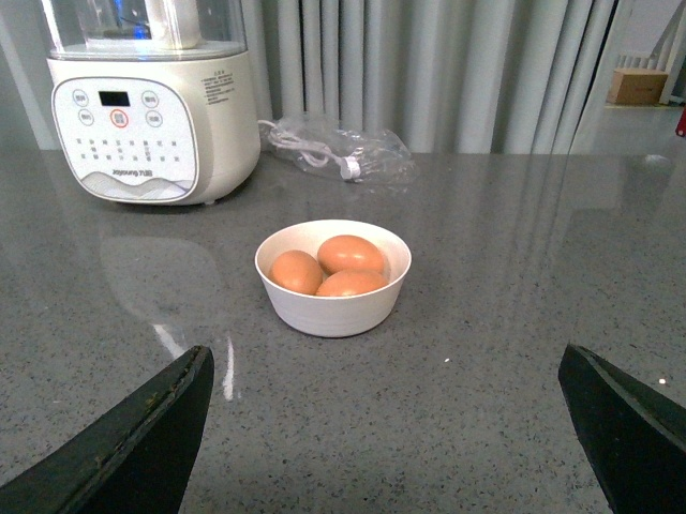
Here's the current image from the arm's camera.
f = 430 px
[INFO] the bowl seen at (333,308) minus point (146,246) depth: -14.7 cm.
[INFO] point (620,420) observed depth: 7.9 cm.
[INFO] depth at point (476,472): 22.5 cm.
